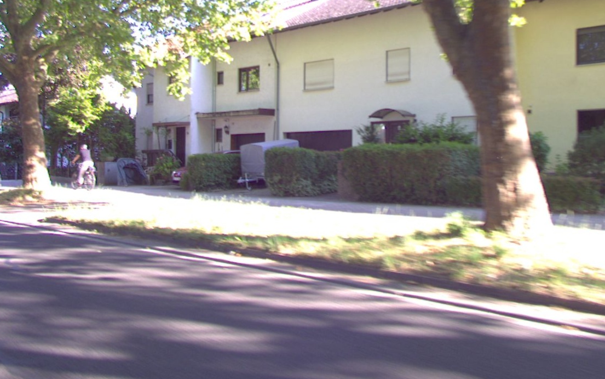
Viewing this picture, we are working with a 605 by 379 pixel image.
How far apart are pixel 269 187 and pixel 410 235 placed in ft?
50.7

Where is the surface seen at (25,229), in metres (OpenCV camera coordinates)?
(-5.73, 0.80, 11.36)

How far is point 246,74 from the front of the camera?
2707 centimetres

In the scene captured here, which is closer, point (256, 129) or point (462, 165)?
point (462, 165)

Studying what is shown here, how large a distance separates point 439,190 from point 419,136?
368cm

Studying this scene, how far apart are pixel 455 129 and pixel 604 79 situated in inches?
199

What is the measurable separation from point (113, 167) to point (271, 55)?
958 centimetres

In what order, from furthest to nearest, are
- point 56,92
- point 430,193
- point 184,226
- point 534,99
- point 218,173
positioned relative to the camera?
point 56,92, point 218,173, point 534,99, point 430,193, point 184,226

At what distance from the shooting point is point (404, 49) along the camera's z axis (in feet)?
69.8

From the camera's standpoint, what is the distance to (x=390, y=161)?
51.7ft

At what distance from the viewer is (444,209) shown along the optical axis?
47.1 ft

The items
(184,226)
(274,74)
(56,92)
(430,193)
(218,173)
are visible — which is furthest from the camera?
(56,92)

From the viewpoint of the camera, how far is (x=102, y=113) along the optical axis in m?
27.5

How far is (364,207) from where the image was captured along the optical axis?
15.2 metres

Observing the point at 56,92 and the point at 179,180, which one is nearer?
the point at 179,180

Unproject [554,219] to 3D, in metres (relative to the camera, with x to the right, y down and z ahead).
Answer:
(3.44, 0.39, 7.50)

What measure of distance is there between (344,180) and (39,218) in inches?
342

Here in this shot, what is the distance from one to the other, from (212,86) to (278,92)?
4.67 meters

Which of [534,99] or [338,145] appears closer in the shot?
[534,99]

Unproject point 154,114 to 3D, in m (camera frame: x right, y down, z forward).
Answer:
(-8.76, -4.29, 31.97)

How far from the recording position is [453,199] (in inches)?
588

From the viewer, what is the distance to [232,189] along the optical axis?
76.4 ft

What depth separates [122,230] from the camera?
10407 mm
